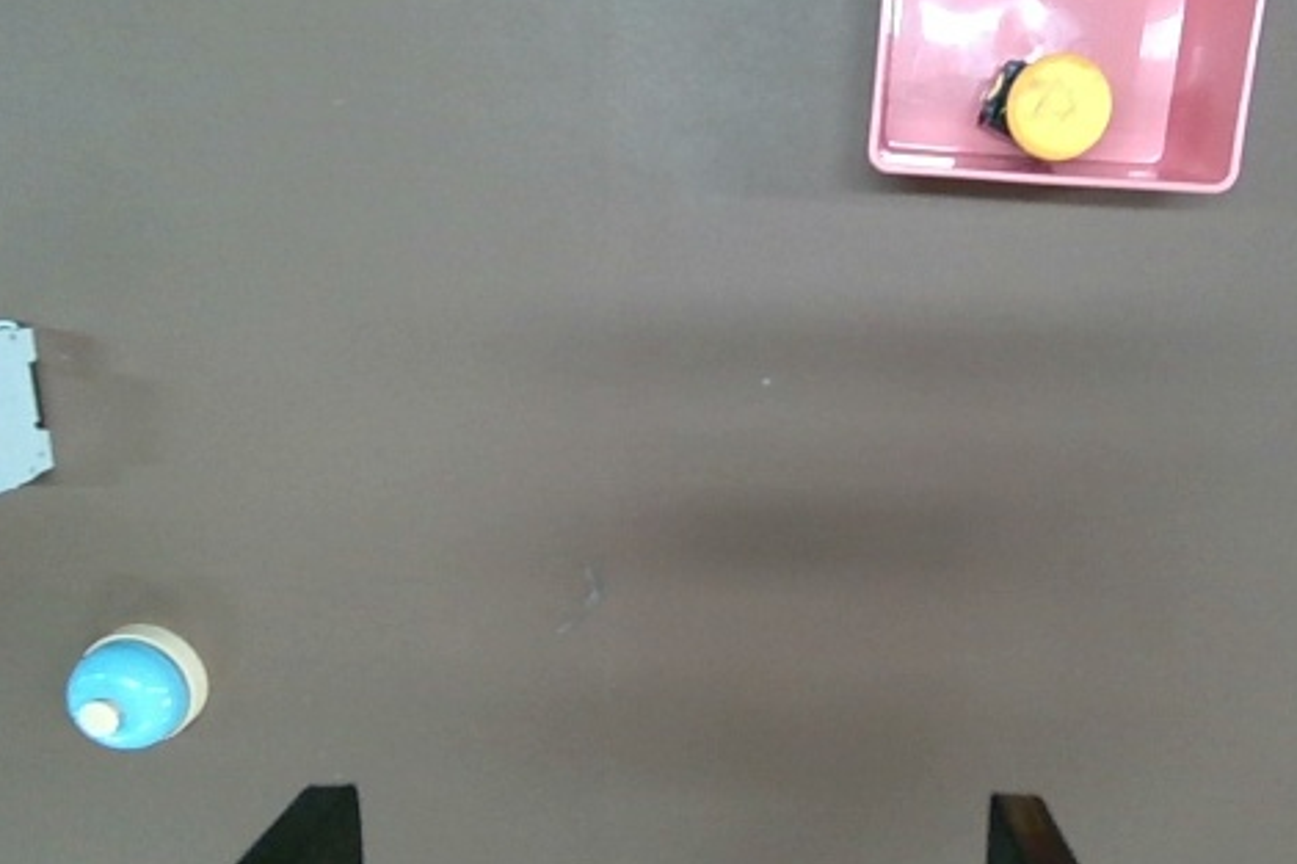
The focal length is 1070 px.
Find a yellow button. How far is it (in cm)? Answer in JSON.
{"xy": [1058, 109], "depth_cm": 40.2}
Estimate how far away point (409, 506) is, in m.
0.545
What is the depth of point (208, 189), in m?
0.507
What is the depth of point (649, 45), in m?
0.481
